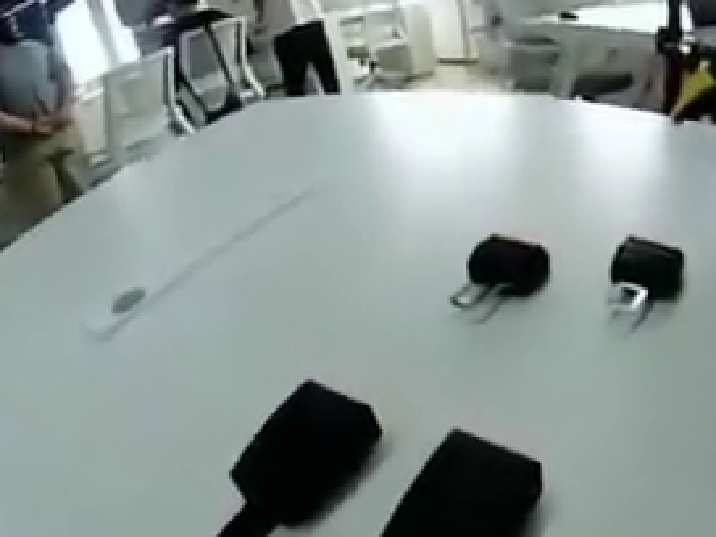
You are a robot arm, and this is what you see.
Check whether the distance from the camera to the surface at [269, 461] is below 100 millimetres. no
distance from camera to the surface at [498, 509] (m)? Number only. 0.215
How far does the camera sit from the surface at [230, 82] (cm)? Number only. 317.8
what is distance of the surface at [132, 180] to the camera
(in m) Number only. 0.957
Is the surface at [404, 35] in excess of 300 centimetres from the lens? yes
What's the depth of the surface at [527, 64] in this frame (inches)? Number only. 101.2
